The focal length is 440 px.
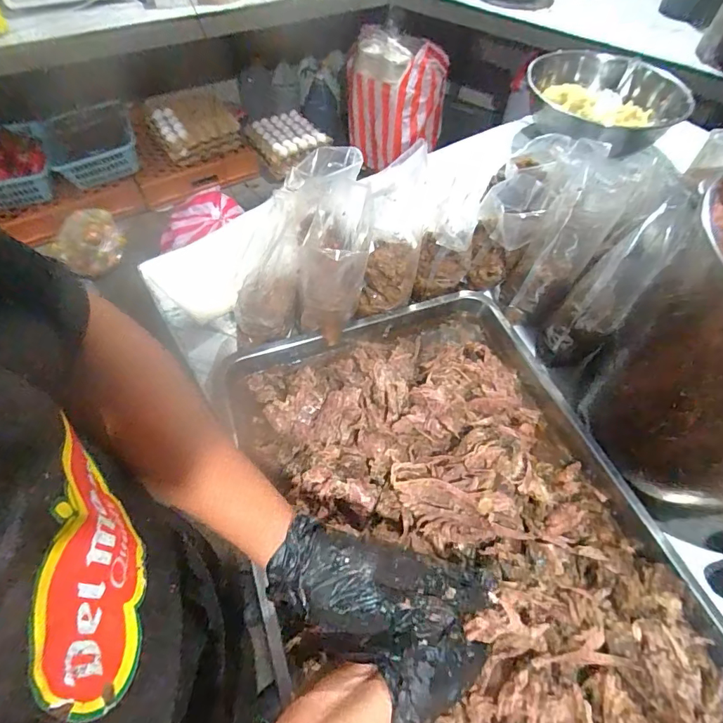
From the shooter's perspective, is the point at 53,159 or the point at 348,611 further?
the point at 53,159

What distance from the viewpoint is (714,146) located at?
643mm

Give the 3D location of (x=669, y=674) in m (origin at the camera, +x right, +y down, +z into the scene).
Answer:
(0.264, 0.267, 0.406)

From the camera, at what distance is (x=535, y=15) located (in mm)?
1476

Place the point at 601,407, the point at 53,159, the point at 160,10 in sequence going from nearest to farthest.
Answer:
1. the point at 601,407
2. the point at 160,10
3. the point at 53,159

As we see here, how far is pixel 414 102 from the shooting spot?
1.706 metres

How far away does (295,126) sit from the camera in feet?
6.222

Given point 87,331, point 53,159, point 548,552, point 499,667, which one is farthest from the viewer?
point 53,159

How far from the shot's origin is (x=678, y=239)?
15.97 inches

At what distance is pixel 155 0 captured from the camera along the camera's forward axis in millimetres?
1288

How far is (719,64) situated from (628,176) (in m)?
1.297

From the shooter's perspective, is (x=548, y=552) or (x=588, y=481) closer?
(x=548, y=552)

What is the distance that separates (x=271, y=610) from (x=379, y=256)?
0.396 m

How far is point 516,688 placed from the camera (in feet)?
1.181

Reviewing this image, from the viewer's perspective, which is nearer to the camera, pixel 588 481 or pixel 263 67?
pixel 588 481

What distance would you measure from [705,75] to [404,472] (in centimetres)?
166.3

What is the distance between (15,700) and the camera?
0.157m

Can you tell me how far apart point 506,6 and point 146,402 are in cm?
190.0

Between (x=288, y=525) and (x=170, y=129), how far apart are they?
1836mm

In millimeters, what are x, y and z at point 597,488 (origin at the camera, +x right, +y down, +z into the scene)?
(266, 141, 515)

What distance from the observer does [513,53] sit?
5.612 ft

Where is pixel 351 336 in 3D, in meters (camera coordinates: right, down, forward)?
(-0.014, -0.036, 0.604)

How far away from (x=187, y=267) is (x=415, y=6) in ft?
5.415
